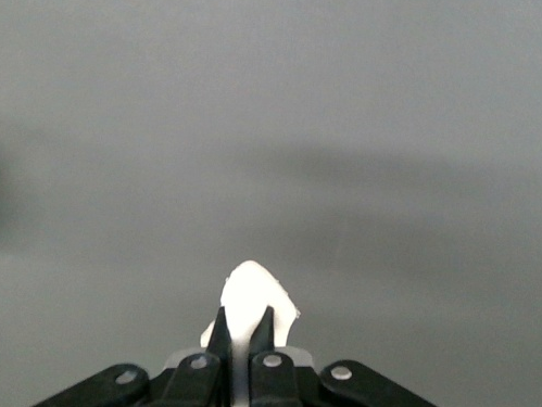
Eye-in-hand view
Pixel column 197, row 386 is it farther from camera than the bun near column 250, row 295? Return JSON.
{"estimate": false}
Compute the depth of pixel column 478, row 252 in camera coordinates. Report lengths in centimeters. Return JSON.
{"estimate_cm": 48.9}
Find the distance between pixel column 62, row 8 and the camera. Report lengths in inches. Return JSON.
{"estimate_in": 15.4}
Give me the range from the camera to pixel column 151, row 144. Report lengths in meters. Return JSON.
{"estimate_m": 0.442}
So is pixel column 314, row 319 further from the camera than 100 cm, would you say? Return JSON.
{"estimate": false}
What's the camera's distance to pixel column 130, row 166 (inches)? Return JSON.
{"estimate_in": 17.7}
